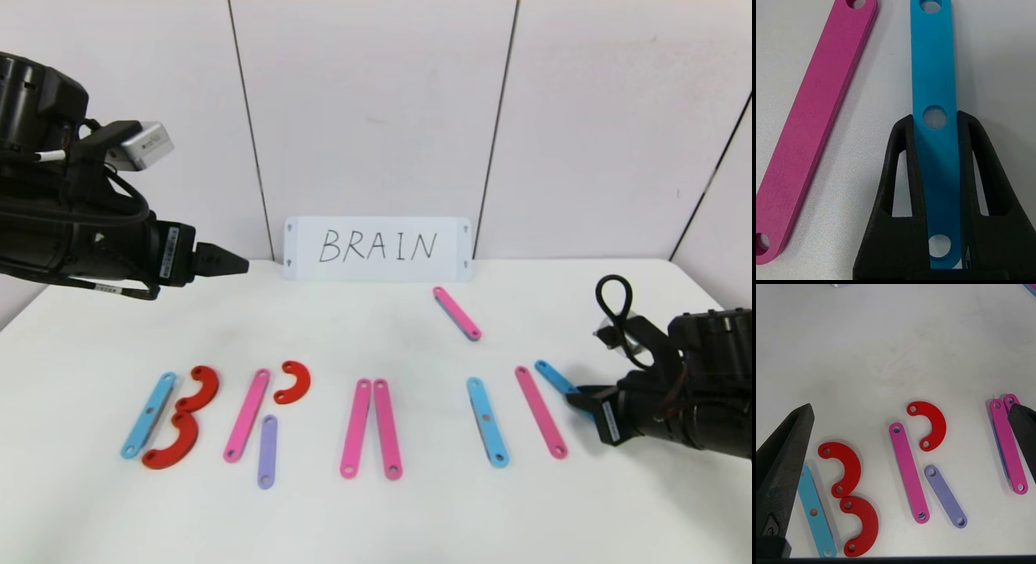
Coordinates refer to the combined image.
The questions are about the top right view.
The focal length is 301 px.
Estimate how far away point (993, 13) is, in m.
0.140
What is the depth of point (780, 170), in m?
0.127
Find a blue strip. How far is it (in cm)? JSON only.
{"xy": [933, 60], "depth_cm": 12.8}
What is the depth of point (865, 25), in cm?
13.3
